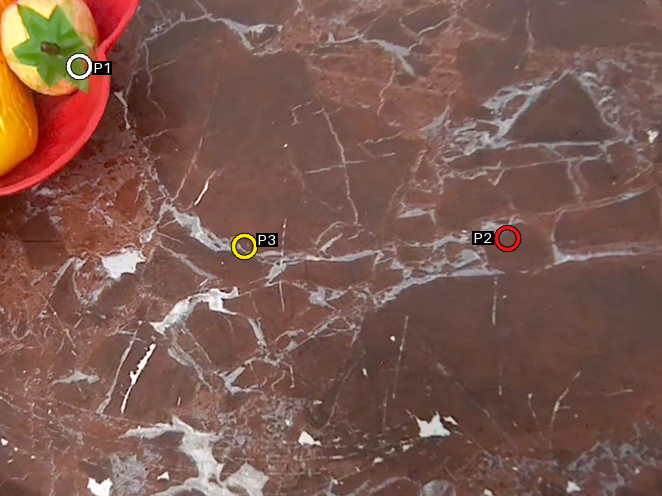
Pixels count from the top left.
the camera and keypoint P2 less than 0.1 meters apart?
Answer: No
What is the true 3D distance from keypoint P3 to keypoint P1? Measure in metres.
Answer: 0.114 meters
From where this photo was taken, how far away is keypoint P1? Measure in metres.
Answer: 0.283 meters
